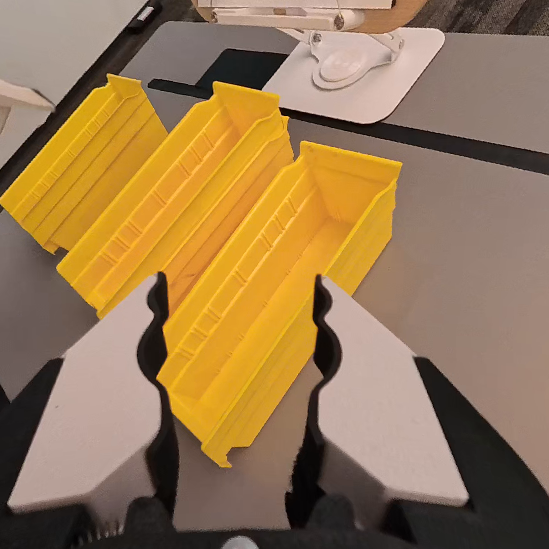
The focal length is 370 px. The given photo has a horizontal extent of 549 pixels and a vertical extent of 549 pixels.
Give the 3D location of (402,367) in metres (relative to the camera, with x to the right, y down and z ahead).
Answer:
(0.030, 0.023, 0.089)

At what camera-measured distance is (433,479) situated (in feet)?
0.209

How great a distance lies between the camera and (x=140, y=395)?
77 mm

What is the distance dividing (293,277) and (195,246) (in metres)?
0.118

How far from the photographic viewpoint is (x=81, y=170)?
55.8cm

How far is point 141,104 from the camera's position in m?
0.590

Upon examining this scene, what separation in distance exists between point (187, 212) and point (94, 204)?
31.6 cm

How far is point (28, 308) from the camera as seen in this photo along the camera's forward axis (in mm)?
576

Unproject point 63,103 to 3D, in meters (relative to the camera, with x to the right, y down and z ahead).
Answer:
(-1.580, -1.262, 2.723)

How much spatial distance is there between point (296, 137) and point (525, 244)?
1.036 feet

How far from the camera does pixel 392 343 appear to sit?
9.8 cm

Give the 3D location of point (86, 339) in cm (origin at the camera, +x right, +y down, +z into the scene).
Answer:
(-5.0, 1.7, 9.2)

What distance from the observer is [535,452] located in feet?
0.919

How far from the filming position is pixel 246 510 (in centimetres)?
32.2

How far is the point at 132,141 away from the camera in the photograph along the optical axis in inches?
23.73
